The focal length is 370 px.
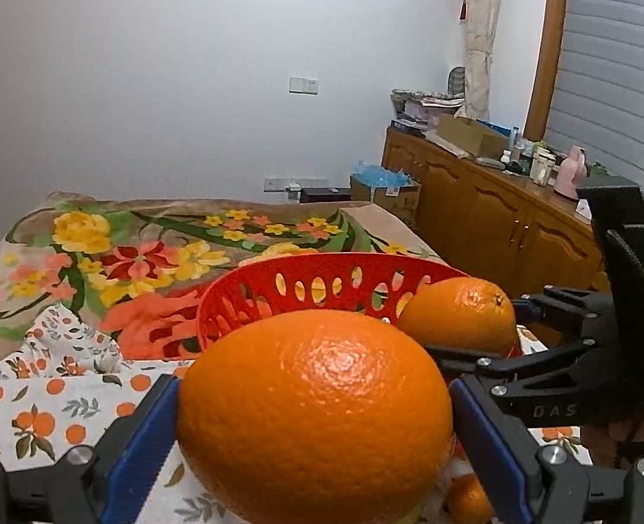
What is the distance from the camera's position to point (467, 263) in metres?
1.674

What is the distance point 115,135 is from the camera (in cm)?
165.5

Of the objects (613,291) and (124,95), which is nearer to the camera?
(613,291)

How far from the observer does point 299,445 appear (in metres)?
0.080

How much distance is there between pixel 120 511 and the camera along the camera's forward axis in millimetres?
58

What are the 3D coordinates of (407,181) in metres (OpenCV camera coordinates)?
(0.474, -0.447, 1.955)

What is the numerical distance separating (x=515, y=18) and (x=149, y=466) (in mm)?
2376

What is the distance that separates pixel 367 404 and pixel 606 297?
20.9 centimetres

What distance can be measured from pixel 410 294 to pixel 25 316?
0.775m

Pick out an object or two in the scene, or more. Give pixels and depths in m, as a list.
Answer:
- red basket (323, 279): 0.361 m
- floral blanket (145, 252): 0.990 m
- orange-print cloth (25, 419): 0.219 m

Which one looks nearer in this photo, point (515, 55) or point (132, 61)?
point (132, 61)

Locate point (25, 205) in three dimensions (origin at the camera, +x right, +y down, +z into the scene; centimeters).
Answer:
(-171.7, -34.9, 159.2)

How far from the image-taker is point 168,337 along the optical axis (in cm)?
71.2

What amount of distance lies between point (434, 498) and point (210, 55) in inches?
79.11

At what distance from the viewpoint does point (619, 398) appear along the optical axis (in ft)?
0.363

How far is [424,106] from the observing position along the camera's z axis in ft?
6.167

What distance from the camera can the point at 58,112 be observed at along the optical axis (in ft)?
4.729

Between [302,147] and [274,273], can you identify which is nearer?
[274,273]
